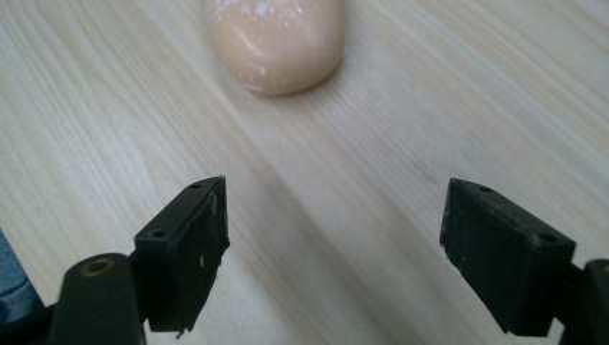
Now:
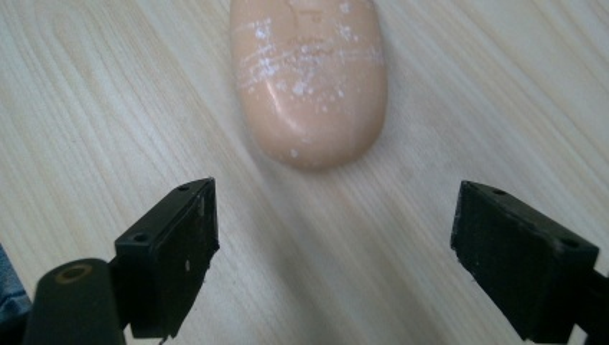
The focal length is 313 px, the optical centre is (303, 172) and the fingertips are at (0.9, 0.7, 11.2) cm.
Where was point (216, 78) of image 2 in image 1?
[189, 31]
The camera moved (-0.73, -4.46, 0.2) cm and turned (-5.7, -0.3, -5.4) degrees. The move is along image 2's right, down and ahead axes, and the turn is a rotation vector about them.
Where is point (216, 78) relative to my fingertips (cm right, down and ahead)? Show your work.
Match in image 1: (189, 31)
Lens distortion: small
With the camera's turn undone = (189, 31) rotated by (5.7, 0.3, 5.4) degrees = (201, -19)
Shift in y = -19 − 78 = -97 px
Pixels from centre = -19 − 172 = -191 px
Depth = (focal length × move down − pixels from centre × move ahead) ÷ shift = (313 × (-4.46) − (-191) × 0.2) ÷ (-97) = (-1395.98 − (-38.2)) ÷ (-97) = -1357.78 ÷ (-97) = 14.0 cm
Right of the camera = (x − centre x) × depth ÷ focal length = (216 − 303) × 14.0 ÷ 313 = -3.9 cm
Down from the camera = (y − centre y) × depth ÷ focal length = (78 − 172) × 14.0 ÷ 313 = -4.2 cm
From the fingertips = (right, down, depth) − fingertips = (-3.9, -4.2, 14.0) − (0.9, 0.7, 11.2) = (-4.8, -4.9, 2.8) cm
Between the fingers? no
